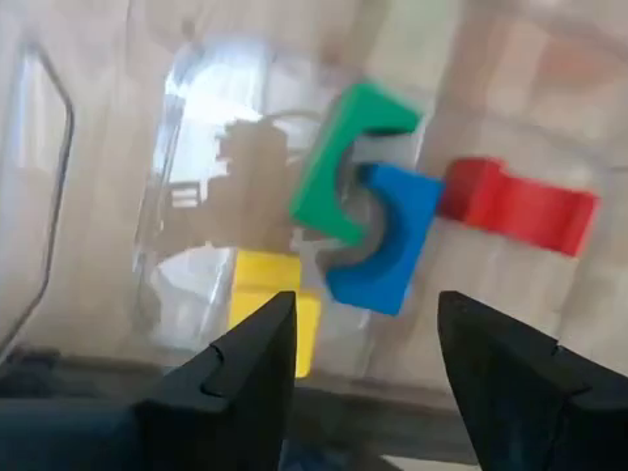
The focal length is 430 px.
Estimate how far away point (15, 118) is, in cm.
17.1
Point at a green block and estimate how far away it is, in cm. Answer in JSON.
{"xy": [340, 149], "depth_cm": 16.4}
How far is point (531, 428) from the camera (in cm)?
6.4
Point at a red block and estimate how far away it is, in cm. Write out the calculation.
Pixel: (523, 207)
Opposite edges: (445, 181), (589, 226)
Size in pixels = √((589 − 445)² + (226 − 181)²) = 151 px
Actual size ≈ 6.7 cm
Depth = focal length × actual size ÷ size in pixels = 430 × 6.7 ÷ 151 = 19.1 cm
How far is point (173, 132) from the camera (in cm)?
18.4
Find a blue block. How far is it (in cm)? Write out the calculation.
Pixel: (389, 242)
Opposite edges: (359, 306), (405, 170)
Size in pixels = √((405 − 359)² + (306 − 170)²) = 144 px
Actual size ≈ 6.1 cm
Depth = focal length × actual size ÷ size in pixels = 430 × 6.1 ÷ 144 = 18.2 cm
